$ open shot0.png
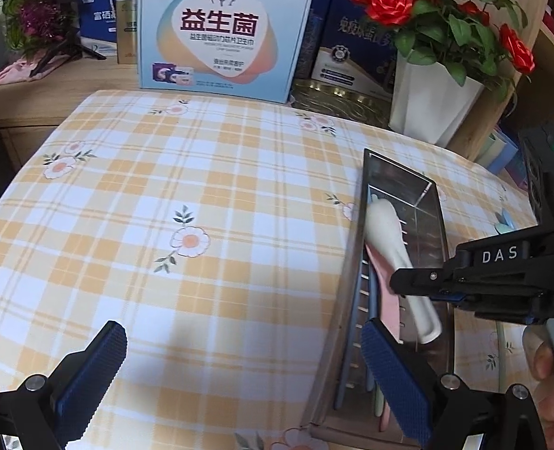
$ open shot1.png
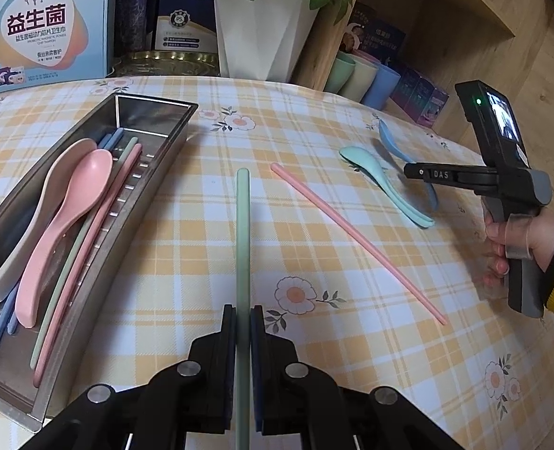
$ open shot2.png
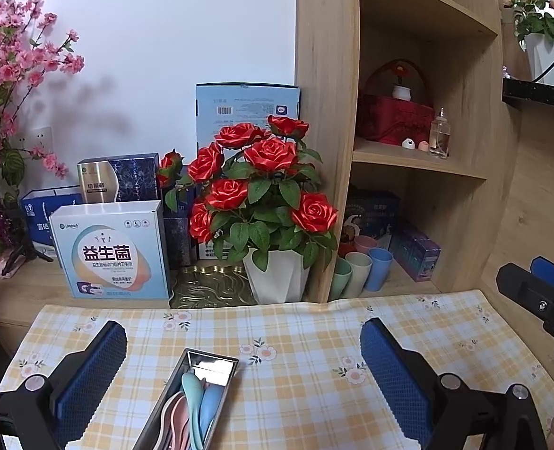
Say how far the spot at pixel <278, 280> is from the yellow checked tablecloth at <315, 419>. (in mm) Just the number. 299
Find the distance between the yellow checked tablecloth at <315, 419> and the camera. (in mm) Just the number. 386
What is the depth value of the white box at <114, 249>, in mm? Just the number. 587
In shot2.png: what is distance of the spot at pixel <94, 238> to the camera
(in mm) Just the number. 565
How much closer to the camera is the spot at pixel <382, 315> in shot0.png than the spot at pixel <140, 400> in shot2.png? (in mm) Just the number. 180
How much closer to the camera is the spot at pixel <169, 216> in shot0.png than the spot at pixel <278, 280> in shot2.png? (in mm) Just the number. 368
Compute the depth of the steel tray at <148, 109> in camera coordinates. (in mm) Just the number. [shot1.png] 260
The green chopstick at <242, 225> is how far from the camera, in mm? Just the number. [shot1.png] 155
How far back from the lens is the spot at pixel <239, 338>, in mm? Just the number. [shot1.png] 117
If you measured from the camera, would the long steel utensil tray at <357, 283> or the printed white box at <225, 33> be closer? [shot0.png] long steel utensil tray
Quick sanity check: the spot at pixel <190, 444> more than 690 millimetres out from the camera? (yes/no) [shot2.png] No.
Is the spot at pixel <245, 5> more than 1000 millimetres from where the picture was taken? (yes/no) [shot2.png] No.
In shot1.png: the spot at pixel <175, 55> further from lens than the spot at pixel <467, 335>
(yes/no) Yes.
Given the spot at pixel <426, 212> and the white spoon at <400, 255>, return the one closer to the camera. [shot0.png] white spoon at <400, 255>
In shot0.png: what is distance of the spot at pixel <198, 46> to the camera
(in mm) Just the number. 407
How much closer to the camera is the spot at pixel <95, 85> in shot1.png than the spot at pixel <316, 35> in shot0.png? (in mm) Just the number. 175
